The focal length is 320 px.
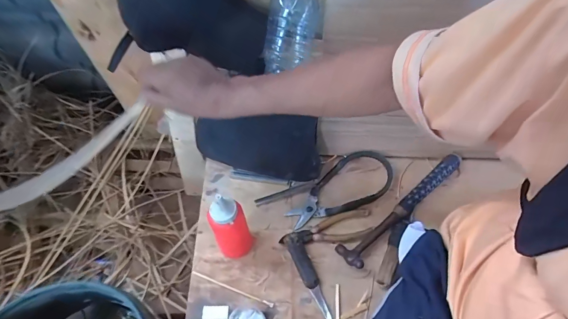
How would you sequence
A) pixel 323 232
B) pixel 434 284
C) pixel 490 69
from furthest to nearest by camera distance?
pixel 323 232 → pixel 434 284 → pixel 490 69

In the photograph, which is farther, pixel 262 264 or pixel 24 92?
pixel 24 92

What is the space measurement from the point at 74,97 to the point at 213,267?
89.1 centimetres

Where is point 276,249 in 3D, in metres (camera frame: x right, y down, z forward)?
(-0.013, 0.157, 0.559)

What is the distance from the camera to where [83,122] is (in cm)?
106.2

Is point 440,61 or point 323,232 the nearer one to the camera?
point 440,61

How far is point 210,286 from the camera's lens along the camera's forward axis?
0.523m

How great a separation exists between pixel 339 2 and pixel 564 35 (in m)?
0.352

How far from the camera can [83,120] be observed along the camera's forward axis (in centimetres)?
106.1

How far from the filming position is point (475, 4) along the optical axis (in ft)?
1.667

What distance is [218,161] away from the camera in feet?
2.072

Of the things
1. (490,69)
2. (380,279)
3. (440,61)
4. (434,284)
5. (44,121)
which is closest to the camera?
(490,69)

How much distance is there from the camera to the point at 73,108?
41.26 inches

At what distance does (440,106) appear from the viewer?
30.3 centimetres

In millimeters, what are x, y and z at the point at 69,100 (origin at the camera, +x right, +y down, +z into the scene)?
(-703, -192, 1057)

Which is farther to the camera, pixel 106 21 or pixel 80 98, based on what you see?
pixel 80 98

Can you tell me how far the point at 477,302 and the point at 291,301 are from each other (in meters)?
0.278

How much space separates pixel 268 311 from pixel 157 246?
46.6 centimetres

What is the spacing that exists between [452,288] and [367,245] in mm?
190

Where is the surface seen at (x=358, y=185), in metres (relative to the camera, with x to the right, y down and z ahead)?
(0.150, 0.052, 0.644)

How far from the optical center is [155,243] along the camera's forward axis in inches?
33.67

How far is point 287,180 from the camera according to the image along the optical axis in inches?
24.36

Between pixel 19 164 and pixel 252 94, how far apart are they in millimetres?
1018
